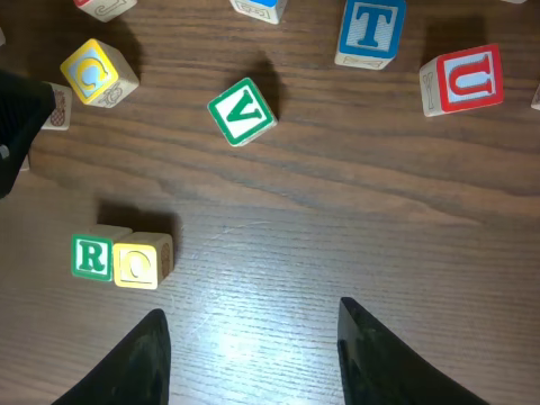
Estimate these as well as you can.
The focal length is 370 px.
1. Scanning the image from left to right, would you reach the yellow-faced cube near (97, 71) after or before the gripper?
before
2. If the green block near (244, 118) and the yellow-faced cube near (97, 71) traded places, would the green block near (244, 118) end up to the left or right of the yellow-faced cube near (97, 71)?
left
